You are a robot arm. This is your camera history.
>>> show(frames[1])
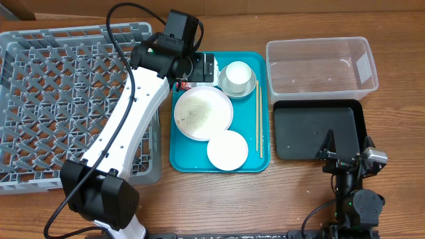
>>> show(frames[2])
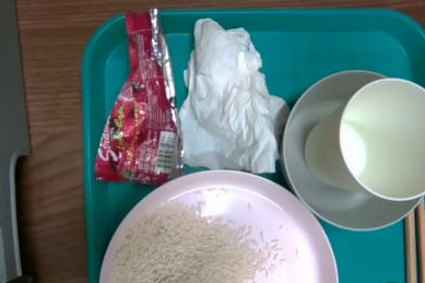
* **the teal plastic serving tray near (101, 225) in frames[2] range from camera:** 282 mm
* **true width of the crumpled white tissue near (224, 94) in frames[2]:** 81 mm
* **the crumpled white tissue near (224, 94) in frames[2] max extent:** 114 mm
